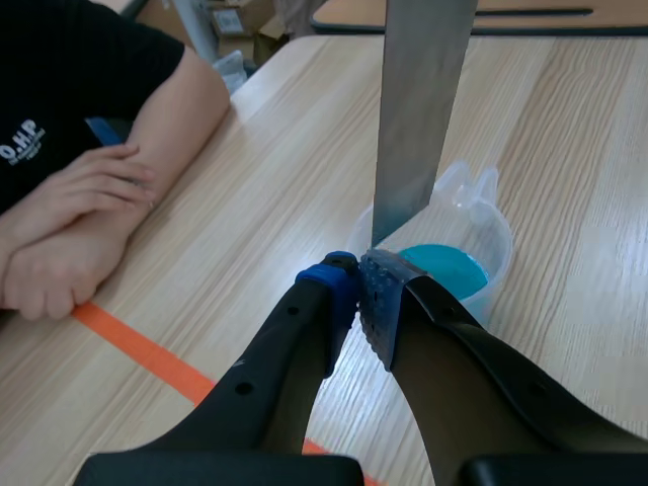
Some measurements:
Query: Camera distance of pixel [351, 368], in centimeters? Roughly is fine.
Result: 28cm or so.
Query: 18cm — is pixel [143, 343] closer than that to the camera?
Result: nope
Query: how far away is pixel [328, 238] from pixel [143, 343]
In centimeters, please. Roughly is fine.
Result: The distance is about 19cm.
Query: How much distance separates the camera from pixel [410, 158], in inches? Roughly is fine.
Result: Maybe 7in.
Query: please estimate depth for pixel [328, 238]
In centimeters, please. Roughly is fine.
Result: Roughly 36cm.
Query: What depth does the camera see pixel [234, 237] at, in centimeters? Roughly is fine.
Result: Around 40cm.
